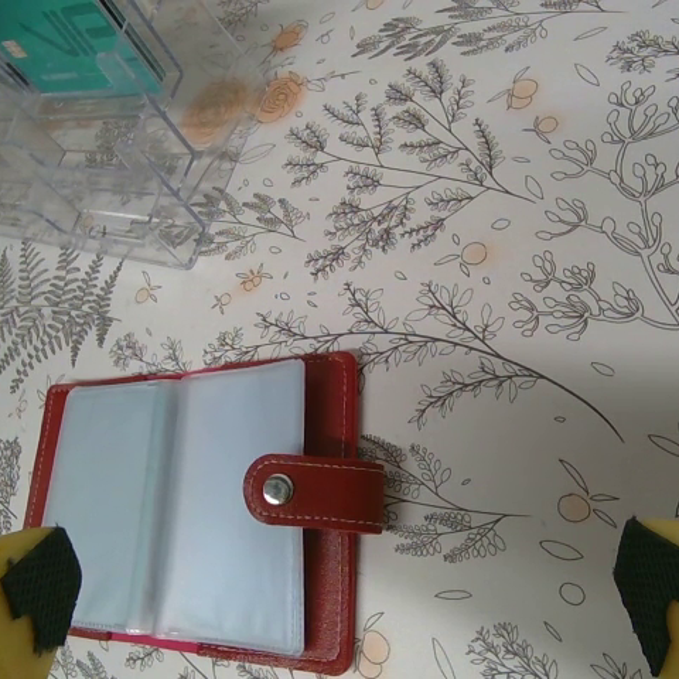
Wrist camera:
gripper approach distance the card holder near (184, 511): 8.8 centimeters
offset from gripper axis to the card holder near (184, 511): Left by 5.9 centimeters, down by 7.2 centimeters
